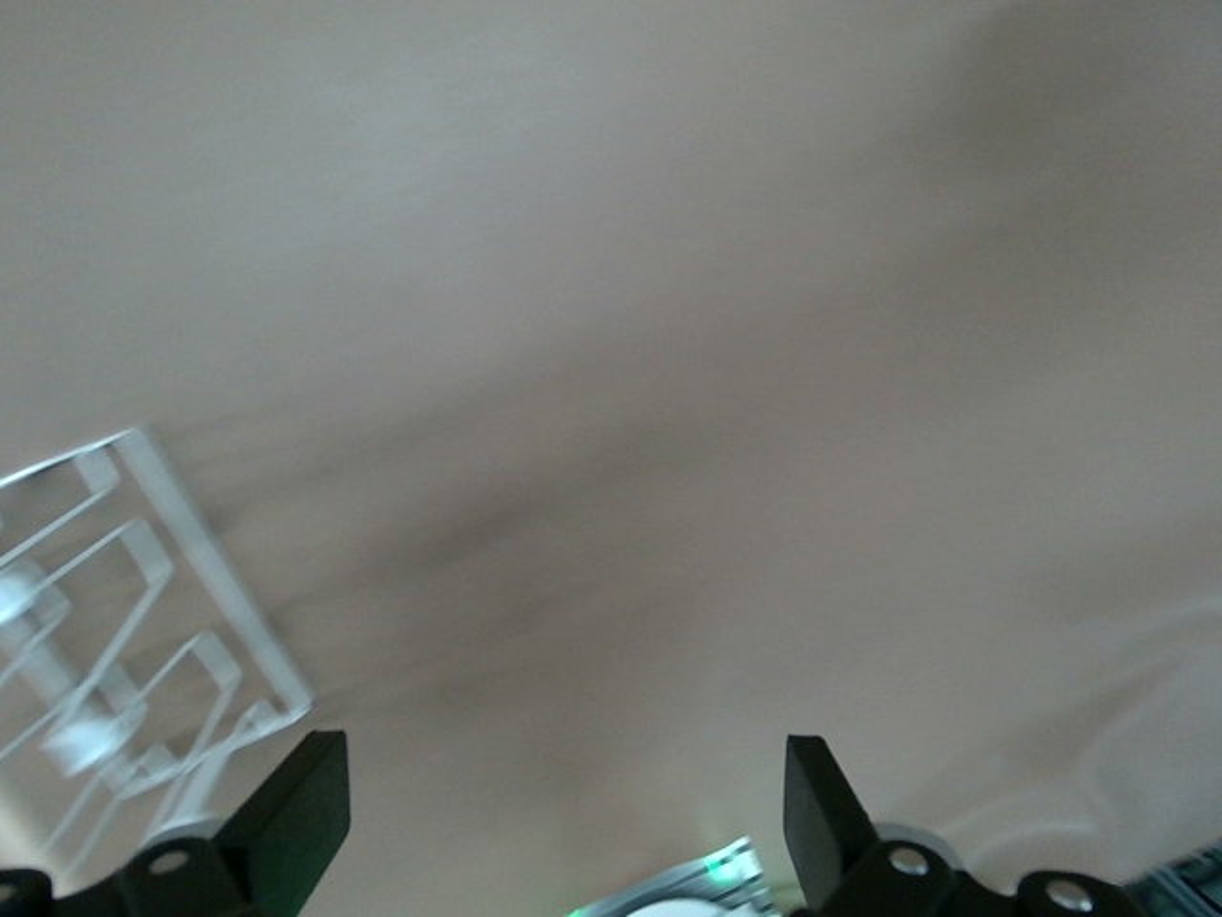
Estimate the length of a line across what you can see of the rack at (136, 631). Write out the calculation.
Actual size ≈ 25.1 cm
Edges: (12, 474), (194, 816)
Size in the image = √((194 − 12)² + (816 − 474)²) = 387 px
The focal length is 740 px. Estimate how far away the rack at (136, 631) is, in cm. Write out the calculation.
Depth = focal length × actual size ÷ size in the image = 740 × 25.1 ÷ 387 = 48.0 cm
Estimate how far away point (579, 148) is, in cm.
46.3
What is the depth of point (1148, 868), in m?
0.757
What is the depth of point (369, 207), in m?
0.451
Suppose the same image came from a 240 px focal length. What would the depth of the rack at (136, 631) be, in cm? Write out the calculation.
Depth = focal length × actual size ÷ size in the image = 240 × 25.1 ÷ 387 = 15.6 cm
